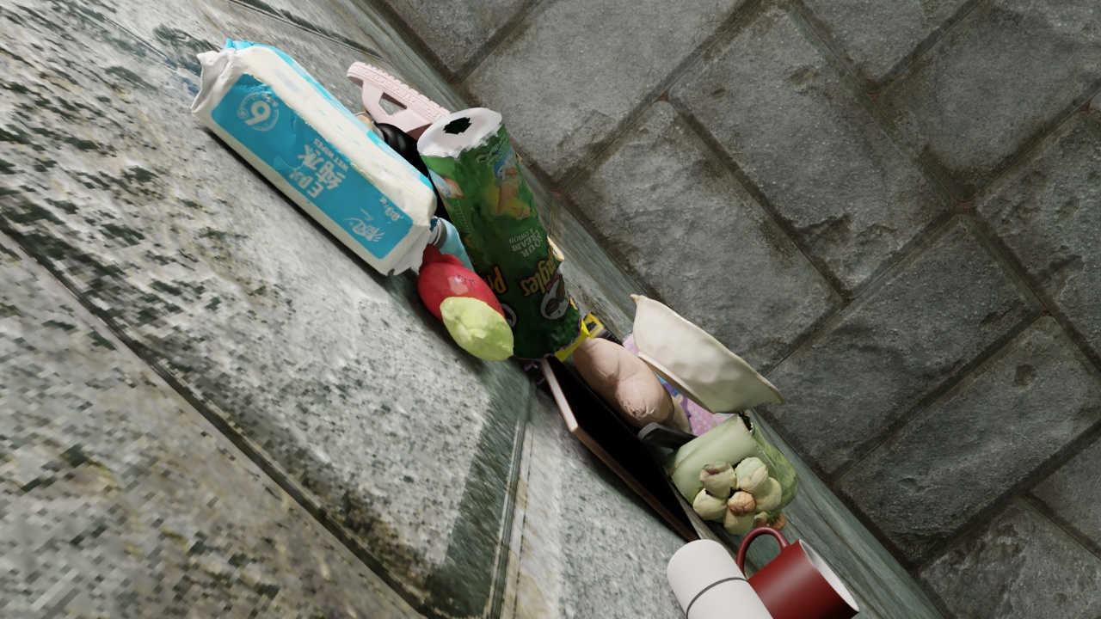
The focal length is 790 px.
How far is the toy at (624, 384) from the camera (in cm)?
95.6
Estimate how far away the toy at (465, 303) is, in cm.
63.0
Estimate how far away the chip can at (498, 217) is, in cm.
66.8
